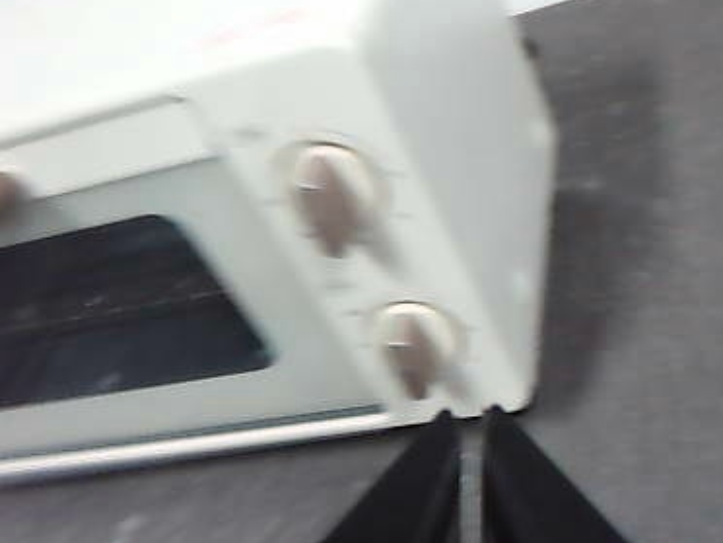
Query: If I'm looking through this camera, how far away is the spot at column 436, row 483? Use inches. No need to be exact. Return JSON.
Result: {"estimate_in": 4}
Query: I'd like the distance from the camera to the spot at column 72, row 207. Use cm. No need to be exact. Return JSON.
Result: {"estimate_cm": 34}
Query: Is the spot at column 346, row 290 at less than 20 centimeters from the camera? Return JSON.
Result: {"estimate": false}
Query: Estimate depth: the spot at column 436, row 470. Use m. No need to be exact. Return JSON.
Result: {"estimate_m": 0.10}
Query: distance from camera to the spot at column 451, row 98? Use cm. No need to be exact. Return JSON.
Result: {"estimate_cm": 34}
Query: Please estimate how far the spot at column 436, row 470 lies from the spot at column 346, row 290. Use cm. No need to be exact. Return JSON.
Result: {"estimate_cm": 24}
